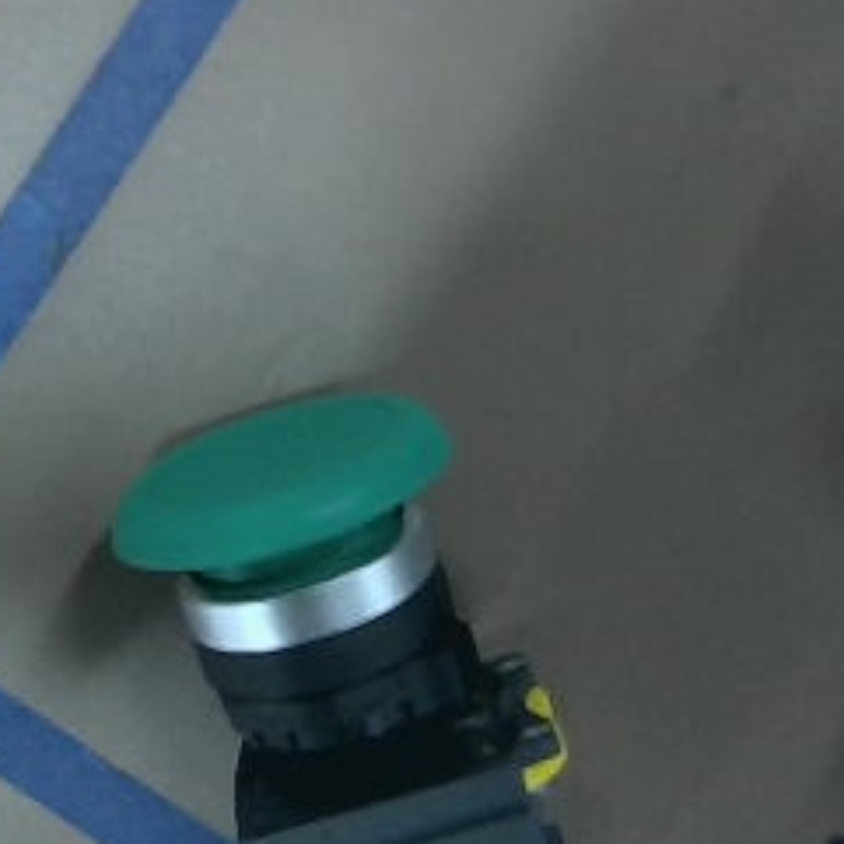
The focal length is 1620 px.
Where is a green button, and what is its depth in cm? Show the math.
Location: (281, 499)
Edges: (113, 548), (449, 447)
Span in pixels = sqrt((449 - 113)^2 + (548 - 447)^2) = 351 px
True span ≈ 3.9 cm
Depth = focal length * true span / span in pixels = 1620 * 3.9 / 351 = 18.0 cm
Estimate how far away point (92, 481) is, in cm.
20.2
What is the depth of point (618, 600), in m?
0.200
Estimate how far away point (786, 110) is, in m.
0.191
